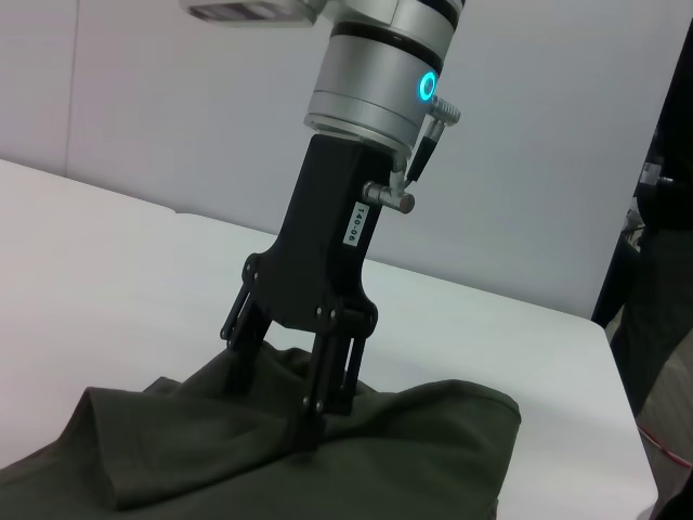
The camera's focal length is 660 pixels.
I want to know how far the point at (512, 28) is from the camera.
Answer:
73.4cm or so.
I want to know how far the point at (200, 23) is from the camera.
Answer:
80.7cm or so.
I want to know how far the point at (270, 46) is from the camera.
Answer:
79.6cm or so.
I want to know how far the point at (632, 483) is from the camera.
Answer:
46.3cm or so.
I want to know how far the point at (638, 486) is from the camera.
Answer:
46.0cm or so.
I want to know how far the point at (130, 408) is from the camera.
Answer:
36.5cm or so.
